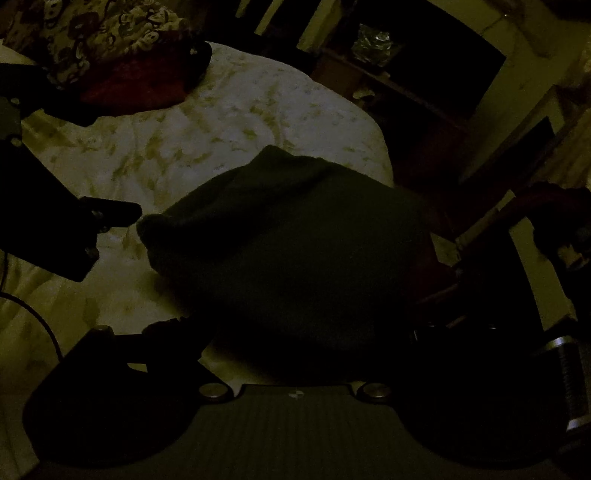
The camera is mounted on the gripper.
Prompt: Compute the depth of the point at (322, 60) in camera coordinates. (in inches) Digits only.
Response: 64

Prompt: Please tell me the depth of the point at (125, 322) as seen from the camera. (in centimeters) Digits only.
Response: 28

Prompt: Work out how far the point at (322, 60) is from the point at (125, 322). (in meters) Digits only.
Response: 1.94

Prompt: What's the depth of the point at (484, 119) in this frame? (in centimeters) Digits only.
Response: 166

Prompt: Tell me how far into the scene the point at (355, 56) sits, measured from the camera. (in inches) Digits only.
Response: 63

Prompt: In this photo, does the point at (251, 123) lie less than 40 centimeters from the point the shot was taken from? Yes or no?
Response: no

